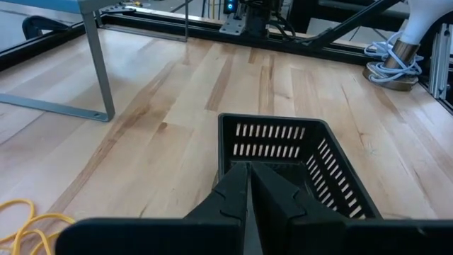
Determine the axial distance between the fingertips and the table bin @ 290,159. about 12.8 cm
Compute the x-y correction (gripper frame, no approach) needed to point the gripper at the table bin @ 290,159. right by 5.7 cm / down by 6.1 cm
